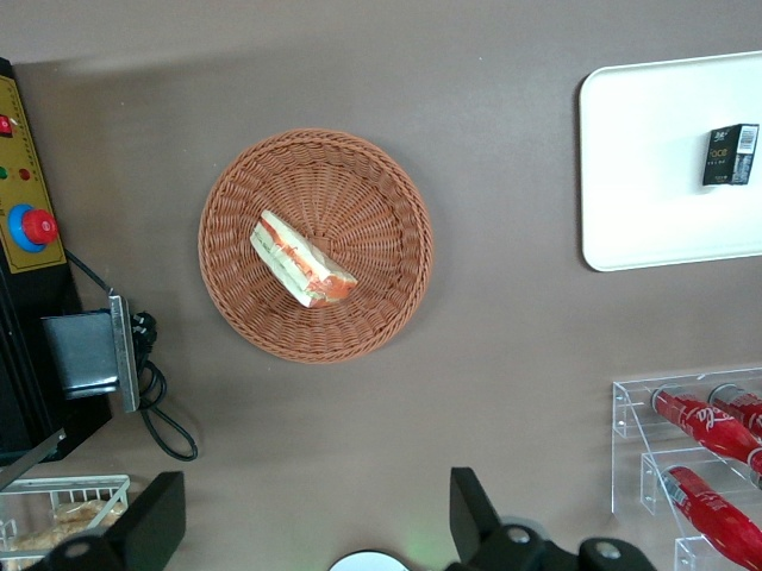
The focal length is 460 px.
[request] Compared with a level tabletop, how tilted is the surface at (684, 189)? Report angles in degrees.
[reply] 1°
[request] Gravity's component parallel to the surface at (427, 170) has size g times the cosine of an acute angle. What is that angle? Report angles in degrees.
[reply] 90°
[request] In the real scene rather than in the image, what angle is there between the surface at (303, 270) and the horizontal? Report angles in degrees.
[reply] 41°
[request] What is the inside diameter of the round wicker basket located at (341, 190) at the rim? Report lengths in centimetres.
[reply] 27.7 cm
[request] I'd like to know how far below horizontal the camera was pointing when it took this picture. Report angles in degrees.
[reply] 79°
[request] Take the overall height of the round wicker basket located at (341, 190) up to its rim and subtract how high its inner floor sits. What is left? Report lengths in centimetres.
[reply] 4.4 cm
